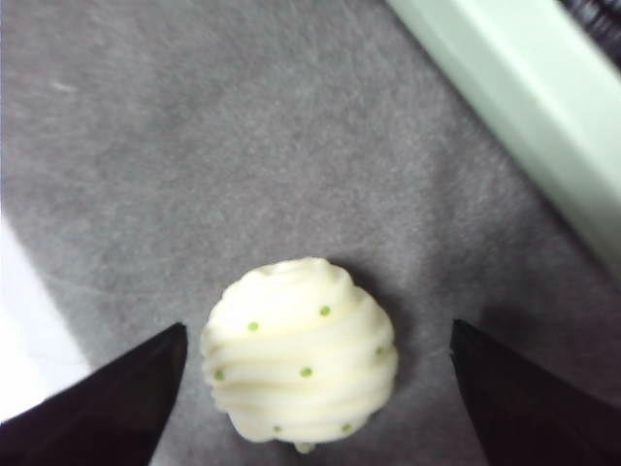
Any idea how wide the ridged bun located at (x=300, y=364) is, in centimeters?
Approx. 5.3 centimeters

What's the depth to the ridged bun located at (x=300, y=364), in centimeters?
Approx. 11.3 centimeters

